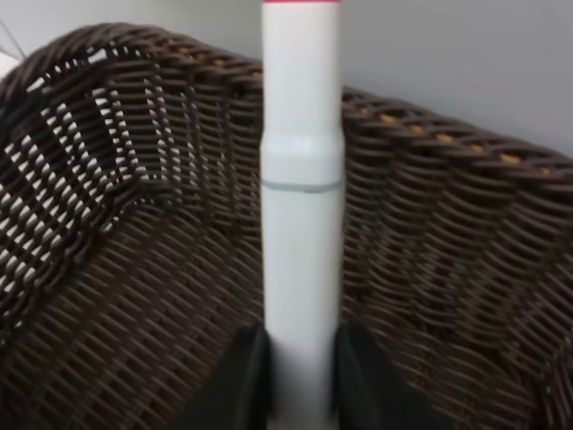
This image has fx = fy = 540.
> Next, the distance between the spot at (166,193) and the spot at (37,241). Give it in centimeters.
about 8.9 centimeters
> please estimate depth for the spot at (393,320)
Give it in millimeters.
about 343 millimeters
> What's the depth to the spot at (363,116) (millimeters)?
about 285 millimeters
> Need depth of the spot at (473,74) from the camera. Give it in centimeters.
about 31.4 centimeters
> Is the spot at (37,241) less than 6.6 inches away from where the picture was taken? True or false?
false
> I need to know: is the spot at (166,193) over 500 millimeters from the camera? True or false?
false
